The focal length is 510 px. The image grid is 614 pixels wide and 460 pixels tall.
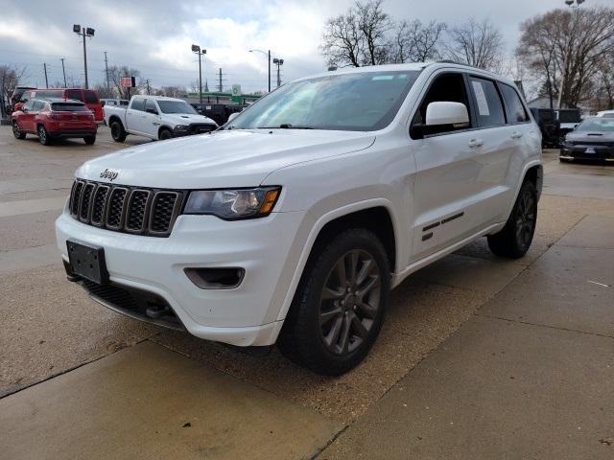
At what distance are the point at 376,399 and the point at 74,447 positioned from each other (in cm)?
149

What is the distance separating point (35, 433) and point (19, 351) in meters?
0.97

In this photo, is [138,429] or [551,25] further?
[551,25]

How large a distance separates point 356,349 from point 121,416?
4.28 ft

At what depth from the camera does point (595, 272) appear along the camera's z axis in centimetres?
489

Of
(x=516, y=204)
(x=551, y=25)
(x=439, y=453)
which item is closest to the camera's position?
(x=439, y=453)

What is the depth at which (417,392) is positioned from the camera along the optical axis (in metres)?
2.78

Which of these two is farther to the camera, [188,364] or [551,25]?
[551,25]

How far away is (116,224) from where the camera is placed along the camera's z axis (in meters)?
2.69

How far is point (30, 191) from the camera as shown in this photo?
9.39 meters

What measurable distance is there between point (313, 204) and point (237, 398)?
1127 mm

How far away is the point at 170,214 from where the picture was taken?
2.46m

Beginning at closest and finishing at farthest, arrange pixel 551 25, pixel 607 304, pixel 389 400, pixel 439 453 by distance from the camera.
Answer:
pixel 439 453 < pixel 389 400 < pixel 607 304 < pixel 551 25

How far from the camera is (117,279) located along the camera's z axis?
8.48ft

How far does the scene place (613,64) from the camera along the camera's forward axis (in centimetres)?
5788

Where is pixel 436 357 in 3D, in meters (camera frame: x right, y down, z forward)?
(0.80, 0.79, 3.17)

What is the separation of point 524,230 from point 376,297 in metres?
2.91

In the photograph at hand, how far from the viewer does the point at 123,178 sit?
2684 mm

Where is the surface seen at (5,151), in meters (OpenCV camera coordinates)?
(-9.46, -2.45, 16.09)

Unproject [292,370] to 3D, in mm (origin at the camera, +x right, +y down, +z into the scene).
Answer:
(-88, 834, 3045)

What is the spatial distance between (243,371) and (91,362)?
0.94 metres

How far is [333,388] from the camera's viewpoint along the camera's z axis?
283cm

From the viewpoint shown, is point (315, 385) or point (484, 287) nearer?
point (315, 385)
